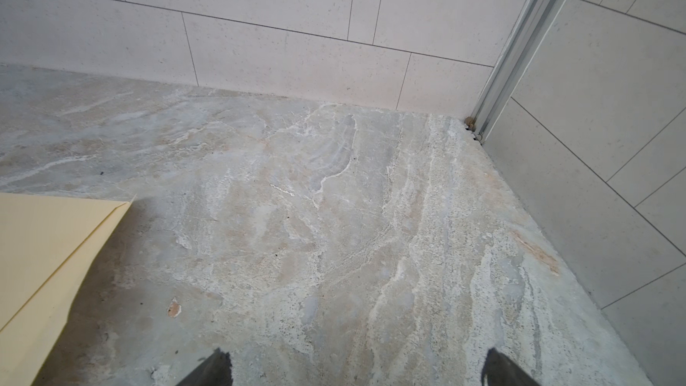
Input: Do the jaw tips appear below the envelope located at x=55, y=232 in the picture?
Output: yes
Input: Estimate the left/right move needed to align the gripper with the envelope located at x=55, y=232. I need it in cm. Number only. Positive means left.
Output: 21.6
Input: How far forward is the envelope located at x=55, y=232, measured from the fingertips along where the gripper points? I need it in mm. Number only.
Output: 105
